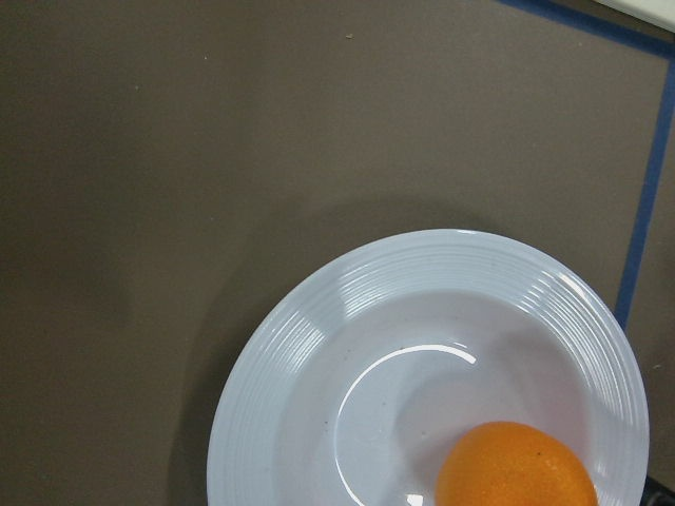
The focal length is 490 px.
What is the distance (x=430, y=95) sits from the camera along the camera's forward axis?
0.867 feet

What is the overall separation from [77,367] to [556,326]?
24.0 cm

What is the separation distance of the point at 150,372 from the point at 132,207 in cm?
8.3

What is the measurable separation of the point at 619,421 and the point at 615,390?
0.017 metres

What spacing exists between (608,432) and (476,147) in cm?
16.6

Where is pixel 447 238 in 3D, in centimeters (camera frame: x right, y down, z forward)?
(5.2, -0.8, 23.2)

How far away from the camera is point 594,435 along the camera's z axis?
0.837 ft

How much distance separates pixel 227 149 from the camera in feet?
0.816

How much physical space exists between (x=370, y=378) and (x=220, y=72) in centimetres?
17.5

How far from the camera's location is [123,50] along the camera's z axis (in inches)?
9.40

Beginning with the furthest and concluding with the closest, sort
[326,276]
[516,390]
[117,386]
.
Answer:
[516,390], [117,386], [326,276]

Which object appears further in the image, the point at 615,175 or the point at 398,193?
the point at 615,175

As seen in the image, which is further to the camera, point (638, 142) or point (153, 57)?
point (638, 142)

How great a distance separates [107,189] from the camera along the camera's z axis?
0.240 m

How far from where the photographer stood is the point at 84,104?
0.237 metres

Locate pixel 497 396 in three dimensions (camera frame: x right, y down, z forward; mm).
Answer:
(88, 78, 271)

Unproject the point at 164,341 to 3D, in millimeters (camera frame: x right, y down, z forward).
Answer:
(-88, 43, 247)

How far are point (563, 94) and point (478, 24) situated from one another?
6.3cm

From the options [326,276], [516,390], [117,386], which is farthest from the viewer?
[516,390]

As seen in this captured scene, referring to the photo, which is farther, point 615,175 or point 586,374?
point 615,175

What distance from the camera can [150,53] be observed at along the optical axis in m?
0.241

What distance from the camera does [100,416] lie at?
0.244 m

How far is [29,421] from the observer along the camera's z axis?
0.239 metres
